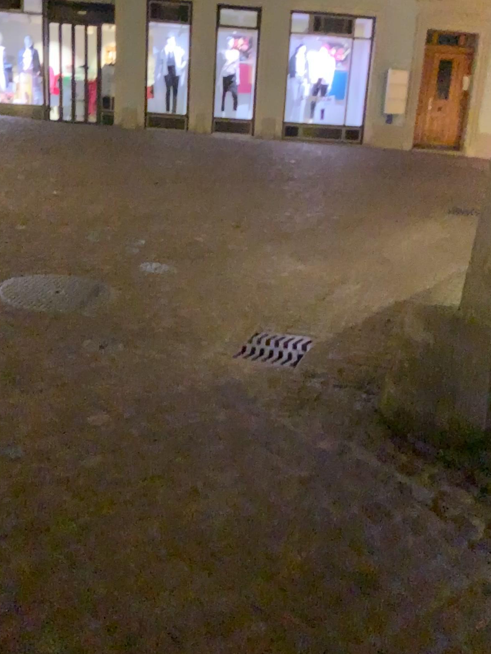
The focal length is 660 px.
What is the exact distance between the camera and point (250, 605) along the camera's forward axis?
6.04 ft

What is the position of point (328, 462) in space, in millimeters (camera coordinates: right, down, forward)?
(326, 528, 2600)

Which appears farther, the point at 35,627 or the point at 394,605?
the point at 394,605

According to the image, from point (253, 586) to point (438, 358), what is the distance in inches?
51.1

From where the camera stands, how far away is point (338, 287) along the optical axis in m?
4.78

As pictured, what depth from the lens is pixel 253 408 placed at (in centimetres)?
297

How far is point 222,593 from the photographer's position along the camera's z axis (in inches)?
73.7

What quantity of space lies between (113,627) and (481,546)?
126 cm

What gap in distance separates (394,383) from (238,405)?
27.6 inches

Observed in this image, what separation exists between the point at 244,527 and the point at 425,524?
65 centimetres

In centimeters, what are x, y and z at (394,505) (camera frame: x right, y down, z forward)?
(53, 64, 239)

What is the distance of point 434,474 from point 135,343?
171 centimetres

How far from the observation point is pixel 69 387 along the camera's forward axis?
2.97 meters

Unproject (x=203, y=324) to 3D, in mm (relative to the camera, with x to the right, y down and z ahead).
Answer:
(-250, -14, 3961)

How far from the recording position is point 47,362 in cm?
320

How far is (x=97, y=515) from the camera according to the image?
6.97ft

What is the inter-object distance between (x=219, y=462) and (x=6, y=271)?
8.54 feet

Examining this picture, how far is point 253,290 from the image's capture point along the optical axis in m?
4.66

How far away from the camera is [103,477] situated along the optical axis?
2.32 metres
